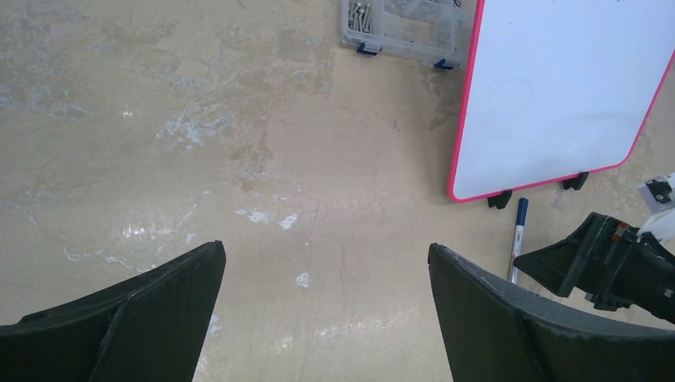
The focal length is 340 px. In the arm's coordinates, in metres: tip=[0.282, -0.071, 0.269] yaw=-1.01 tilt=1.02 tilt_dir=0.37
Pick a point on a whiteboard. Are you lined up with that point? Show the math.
Whiteboard: pixel (570, 59)
Spot straight below the gripper: (267, 246)
Offset right in the image ~ 0.332 m
Offset up in the image ~ 0.221 m
Image right, in the arm's axes = (cos(yaw), sin(yaw)) = (cos(-1.01), sin(-1.01)) = (0.532, -0.847)
Image up, in the arm's axes = (-sin(yaw), cos(yaw)) = (0.847, 0.532)
Move = offset right * image right + offset up * image up = 0.332 * (0.532, -0.847) + 0.221 * (0.847, 0.532) = (0.364, -0.164) m
Target = tip + move = (0.282, -0.071) + (0.364, -0.164) = (0.646, -0.235) m
Distance to move = sqrt(0.364**2 + (-0.164)**2) = 0.399 m
Lined up (within 0.02 m)? 0.399 >= 0.02, so no
